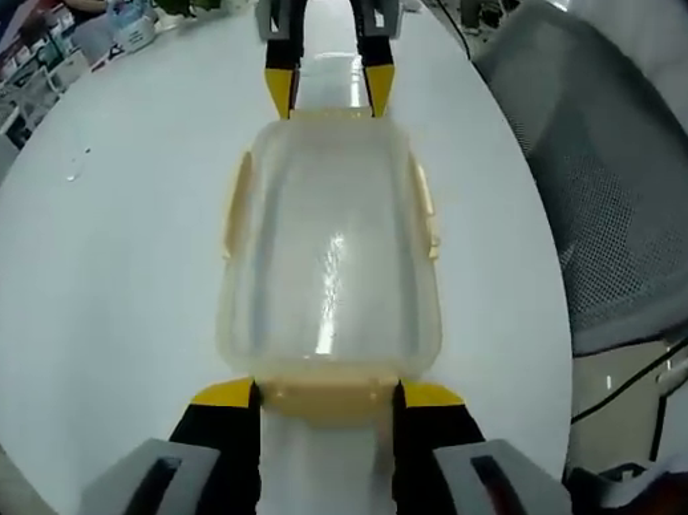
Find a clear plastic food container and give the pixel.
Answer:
[326, 260]

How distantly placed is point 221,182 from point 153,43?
74.6 centimetres

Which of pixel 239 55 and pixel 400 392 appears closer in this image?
pixel 400 392

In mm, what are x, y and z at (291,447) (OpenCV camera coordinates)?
(-32, 121, 146)

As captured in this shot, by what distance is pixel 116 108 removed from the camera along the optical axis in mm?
327

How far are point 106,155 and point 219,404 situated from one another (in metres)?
0.390

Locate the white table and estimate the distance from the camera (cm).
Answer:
[105, 260], 20.1 cm

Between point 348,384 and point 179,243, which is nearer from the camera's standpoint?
point 348,384

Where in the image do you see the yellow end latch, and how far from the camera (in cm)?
[326, 400], 11.1 cm

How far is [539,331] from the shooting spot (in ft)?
0.561

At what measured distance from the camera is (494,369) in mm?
163

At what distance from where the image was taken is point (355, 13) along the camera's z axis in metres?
0.138

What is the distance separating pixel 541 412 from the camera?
14.5 centimetres

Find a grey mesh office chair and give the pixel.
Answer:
(623, 194)

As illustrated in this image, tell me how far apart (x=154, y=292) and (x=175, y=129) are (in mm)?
209

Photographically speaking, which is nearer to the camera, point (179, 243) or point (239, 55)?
point (179, 243)

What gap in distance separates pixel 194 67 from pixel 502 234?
0.515m

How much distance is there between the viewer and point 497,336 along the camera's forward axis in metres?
0.172

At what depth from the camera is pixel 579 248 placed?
191mm

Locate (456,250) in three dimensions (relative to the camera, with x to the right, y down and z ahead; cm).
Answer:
(8.4, -0.5, 19.9)

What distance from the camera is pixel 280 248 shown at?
0.154 meters

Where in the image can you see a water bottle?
(128, 15)
